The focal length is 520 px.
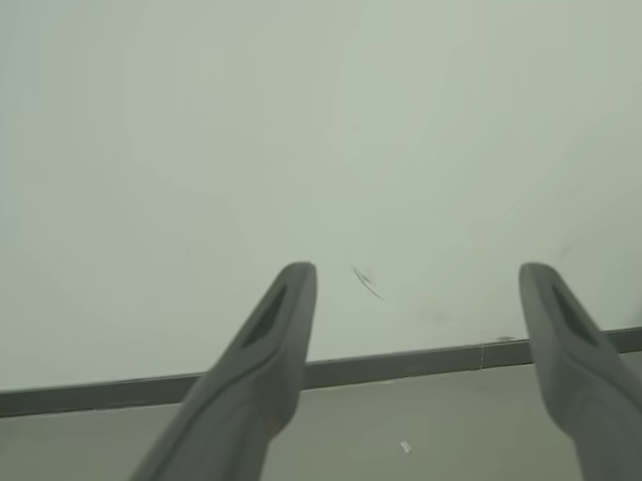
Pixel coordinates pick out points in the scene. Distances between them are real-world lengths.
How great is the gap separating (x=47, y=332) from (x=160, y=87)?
0.37 meters

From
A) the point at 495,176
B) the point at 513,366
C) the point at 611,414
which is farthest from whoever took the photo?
the point at 513,366

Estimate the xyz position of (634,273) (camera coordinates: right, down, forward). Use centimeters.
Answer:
(42.5, 4.9, 64.3)

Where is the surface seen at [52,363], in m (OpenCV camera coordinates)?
(-0.345, 0.160, 0.759)

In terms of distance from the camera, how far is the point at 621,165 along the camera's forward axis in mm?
557

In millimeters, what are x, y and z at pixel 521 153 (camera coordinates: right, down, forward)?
(229, -99, 559)

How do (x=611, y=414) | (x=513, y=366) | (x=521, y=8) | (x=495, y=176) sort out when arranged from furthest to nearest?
(x=513, y=366) > (x=495, y=176) > (x=521, y=8) > (x=611, y=414)

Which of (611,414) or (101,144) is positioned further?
(101,144)

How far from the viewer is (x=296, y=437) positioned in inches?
27.03

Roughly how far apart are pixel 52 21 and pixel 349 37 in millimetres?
278

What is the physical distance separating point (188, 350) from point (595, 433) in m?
0.71

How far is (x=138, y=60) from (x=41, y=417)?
1.666 feet

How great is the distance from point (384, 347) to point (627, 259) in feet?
1.17

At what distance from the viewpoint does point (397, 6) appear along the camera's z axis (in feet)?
1.59

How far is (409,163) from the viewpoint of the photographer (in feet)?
1.89

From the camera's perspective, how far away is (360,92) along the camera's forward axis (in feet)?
1.76

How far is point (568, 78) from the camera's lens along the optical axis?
507mm

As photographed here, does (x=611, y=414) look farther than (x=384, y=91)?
No

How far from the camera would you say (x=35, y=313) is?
2.336 feet

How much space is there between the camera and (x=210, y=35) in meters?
0.52

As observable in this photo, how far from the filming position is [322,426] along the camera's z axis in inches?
27.34

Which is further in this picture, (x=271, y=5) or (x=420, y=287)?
(x=420, y=287)

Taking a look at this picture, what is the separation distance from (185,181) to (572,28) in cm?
44.5
